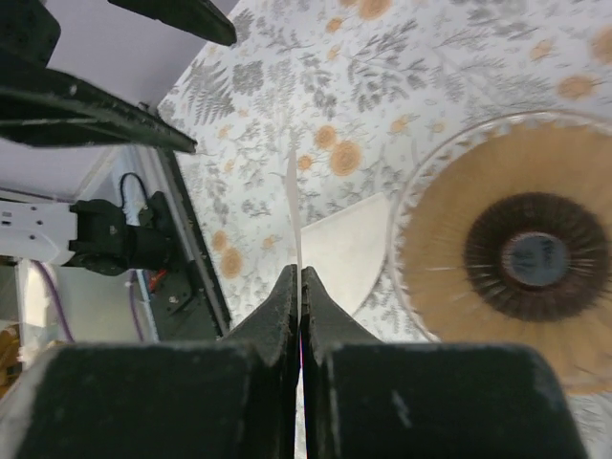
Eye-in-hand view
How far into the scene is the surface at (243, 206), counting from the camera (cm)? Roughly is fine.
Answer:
Around 49 cm
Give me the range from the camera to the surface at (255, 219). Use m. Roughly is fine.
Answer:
Around 0.48 m
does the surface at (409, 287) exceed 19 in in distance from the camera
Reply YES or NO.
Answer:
NO
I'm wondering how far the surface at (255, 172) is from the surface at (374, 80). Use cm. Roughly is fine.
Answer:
Around 19 cm
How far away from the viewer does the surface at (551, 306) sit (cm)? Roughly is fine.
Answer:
Around 17 cm
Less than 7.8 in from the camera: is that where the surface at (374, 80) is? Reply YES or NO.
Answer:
NO
